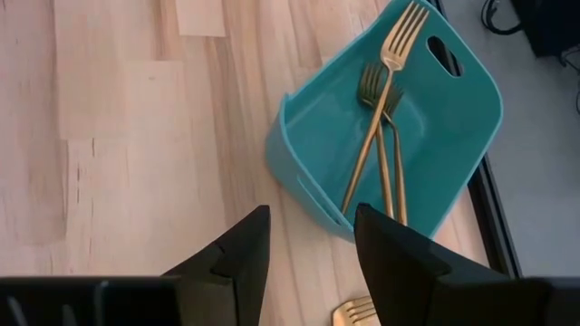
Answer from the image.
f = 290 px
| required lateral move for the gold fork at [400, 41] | Right |
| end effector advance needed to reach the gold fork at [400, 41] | 200 millimeters |
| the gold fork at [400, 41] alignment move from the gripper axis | 94 millimeters right and 68 millimeters up |
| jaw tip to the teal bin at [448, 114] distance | 256 millimeters |
